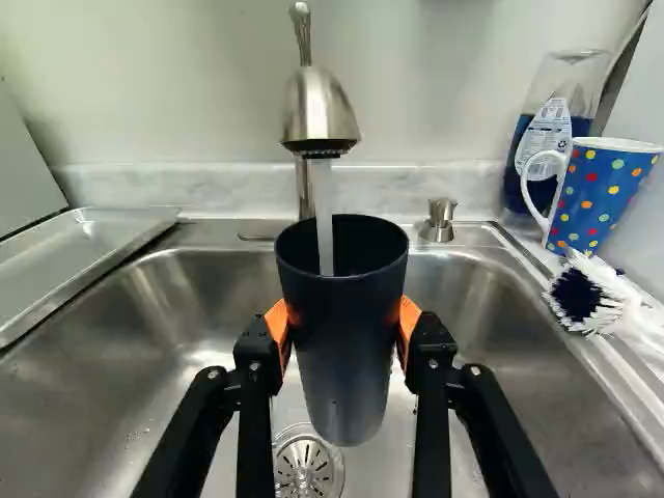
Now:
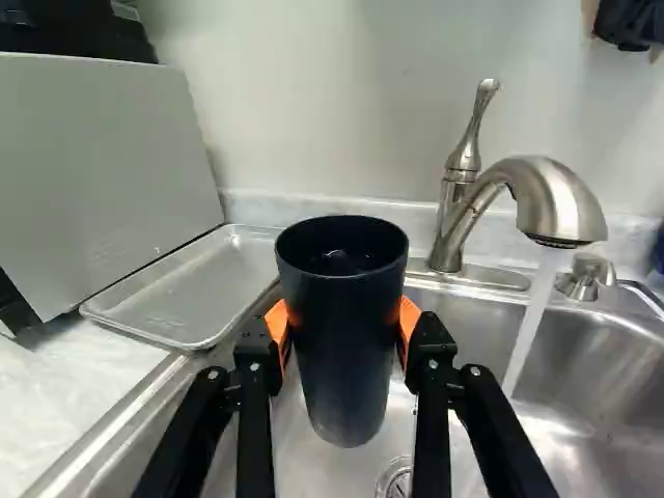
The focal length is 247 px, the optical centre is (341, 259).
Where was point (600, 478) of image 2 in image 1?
hidden
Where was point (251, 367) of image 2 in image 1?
on the gripper
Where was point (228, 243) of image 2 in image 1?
[78, 230]
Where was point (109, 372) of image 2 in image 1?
out of view
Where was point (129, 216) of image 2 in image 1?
out of view
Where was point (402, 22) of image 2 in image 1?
out of view
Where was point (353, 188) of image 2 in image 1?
[218, 152]
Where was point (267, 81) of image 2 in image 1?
[86, 28]
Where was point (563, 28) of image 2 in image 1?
out of view
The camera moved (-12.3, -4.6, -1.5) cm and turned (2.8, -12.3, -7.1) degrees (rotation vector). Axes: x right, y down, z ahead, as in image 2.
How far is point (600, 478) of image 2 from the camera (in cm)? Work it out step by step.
In image 1: hidden, so can't triangulate
Depth by eye ≈ 31.4 cm
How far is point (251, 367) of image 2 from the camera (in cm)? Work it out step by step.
In image 1: it moves with the camera, so can't triangulate
Depth by eye ≈ 12.0 cm
